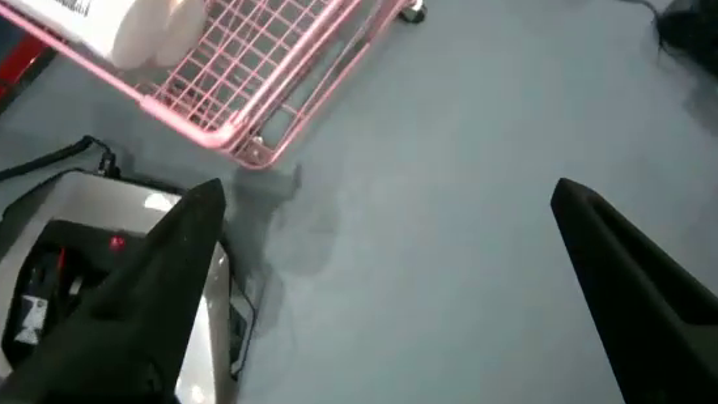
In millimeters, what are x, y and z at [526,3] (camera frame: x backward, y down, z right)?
(-1142, -523, 438)

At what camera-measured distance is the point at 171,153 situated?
102.4cm

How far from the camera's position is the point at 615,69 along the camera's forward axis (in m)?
1.203

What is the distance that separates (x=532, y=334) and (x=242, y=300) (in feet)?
2.681

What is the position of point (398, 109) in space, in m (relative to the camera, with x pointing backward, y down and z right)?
(-1.104, -0.237, 0.097)

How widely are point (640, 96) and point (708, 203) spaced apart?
15.79 inches

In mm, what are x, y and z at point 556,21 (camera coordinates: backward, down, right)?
(-1162, -483, 526)

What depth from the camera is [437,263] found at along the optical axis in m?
1.158

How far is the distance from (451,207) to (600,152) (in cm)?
46.4

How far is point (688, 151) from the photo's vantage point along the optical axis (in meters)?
1.271

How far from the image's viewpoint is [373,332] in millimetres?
1144

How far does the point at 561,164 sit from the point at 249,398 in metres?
1.053

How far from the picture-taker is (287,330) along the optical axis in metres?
1.104

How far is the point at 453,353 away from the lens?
3.904ft

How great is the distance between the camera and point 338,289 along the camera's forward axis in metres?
1.118

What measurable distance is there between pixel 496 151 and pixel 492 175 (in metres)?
0.067

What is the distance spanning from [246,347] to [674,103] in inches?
53.92

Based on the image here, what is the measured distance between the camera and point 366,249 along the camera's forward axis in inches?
44.14
